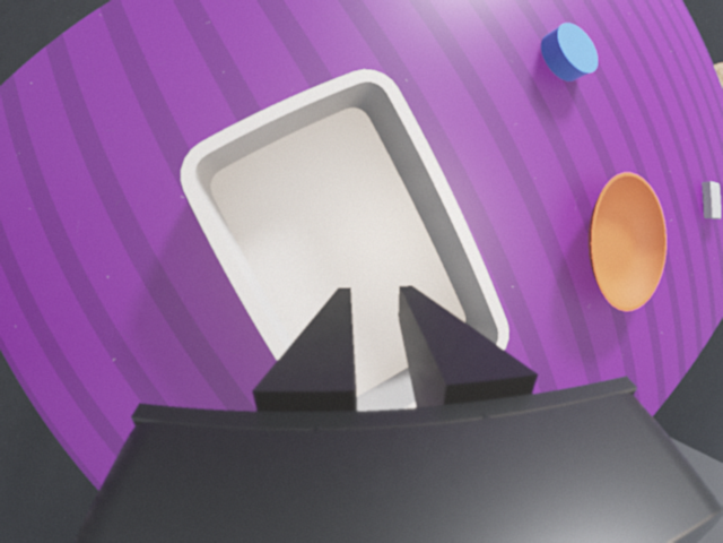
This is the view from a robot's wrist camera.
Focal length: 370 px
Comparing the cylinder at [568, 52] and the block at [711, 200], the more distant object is the block.
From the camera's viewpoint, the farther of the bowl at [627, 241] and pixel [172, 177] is the bowl at [627, 241].
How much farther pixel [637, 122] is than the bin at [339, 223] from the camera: 6.3 cm.
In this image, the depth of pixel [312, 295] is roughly 25.1 cm.
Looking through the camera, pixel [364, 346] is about 26.2 cm away.
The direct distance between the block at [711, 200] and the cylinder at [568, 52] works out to 32.4 cm.
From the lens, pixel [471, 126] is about 26.9 cm away.
